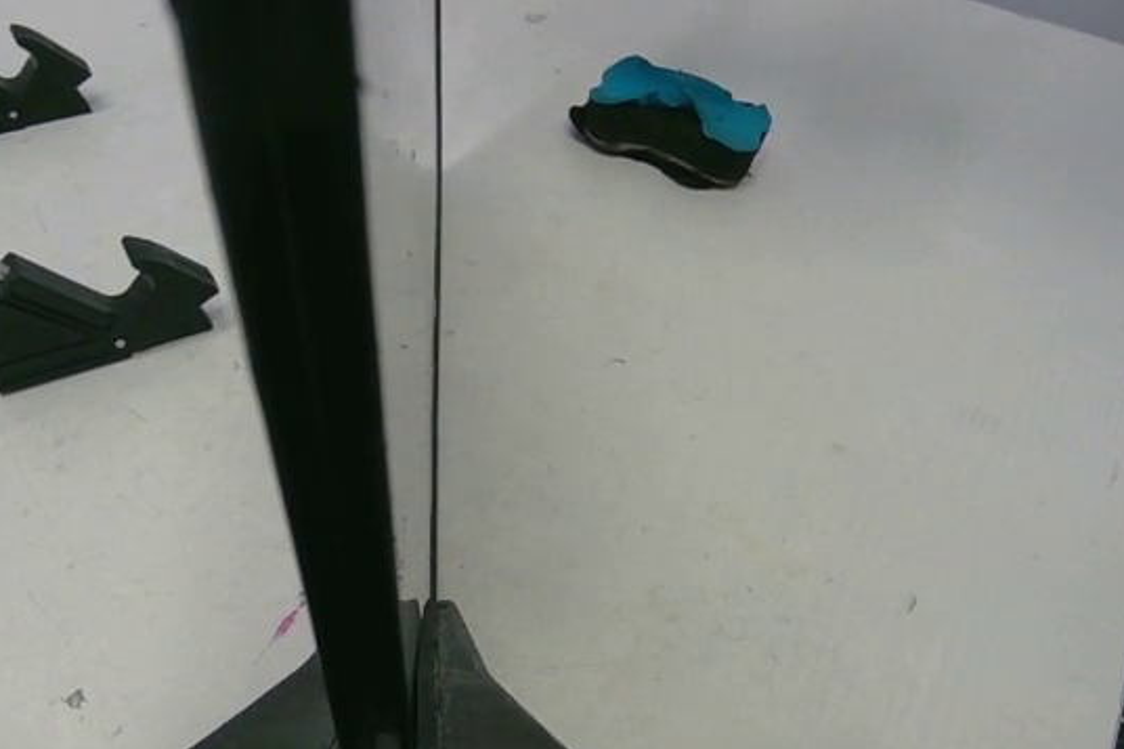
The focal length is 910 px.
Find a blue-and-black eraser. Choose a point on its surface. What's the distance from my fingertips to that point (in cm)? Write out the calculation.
Where the fingertips would meet: at (410, 615), depth ≈ 14.9 cm
Blue-and-black eraser: at (659, 118), depth ≈ 36.5 cm
Forward = object depth - fingertip depth = 36.5 - 14.9 = 21.6 cm
Right of the fingertips ≈ 9.3 cm
Down from the fingertips ≈ -17.6 cm
Distance = √(forward² + right² + down²) = √(21.6² + 9.3² + (-17.6)²) = 29.4 cm
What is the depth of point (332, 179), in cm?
4.3
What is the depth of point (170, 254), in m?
0.282
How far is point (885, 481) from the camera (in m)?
0.280
